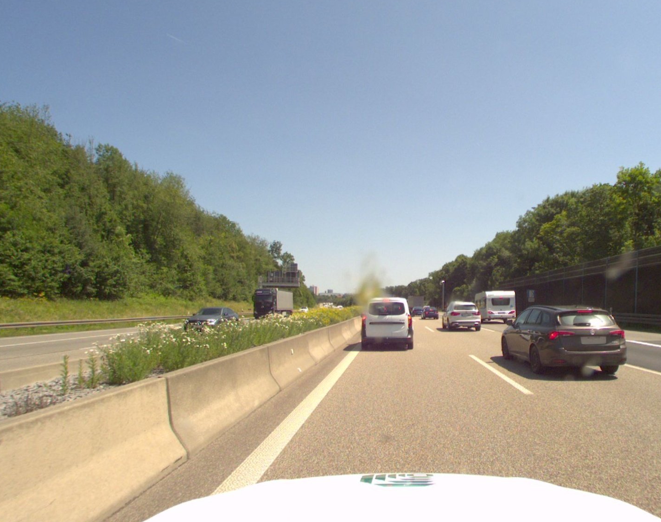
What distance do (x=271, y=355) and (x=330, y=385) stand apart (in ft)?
4.02

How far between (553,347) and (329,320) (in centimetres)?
1055

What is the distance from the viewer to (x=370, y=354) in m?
13.8

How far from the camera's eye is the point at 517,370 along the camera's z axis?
957 centimetres

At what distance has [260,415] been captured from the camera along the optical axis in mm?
6258

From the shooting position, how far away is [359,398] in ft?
23.6

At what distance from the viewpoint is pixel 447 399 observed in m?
6.74

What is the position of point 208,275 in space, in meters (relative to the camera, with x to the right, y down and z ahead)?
(-20.51, 2.80, 82.30)

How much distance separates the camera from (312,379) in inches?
358

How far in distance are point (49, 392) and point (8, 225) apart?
39930 mm

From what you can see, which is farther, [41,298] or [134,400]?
[41,298]

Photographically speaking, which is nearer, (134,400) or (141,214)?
(134,400)

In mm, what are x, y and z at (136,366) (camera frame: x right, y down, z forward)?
(-2212, 1246, 5540)

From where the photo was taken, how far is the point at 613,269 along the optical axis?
29238 millimetres

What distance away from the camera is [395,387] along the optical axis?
7999 millimetres

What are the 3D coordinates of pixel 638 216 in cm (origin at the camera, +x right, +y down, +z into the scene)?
(2762, -404, 3736)

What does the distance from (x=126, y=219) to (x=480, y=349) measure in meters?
63.5

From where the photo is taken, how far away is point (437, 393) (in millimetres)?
7281

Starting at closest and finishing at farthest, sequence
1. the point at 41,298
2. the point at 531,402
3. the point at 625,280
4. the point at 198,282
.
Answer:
the point at 531,402 < the point at 625,280 < the point at 41,298 < the point at 198,282

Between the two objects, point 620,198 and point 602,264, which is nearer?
point 602,264

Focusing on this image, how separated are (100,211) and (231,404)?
54.5 m

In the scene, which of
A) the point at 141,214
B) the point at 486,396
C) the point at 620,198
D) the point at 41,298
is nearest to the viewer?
the point at 486,396

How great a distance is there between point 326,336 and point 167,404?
1002cm
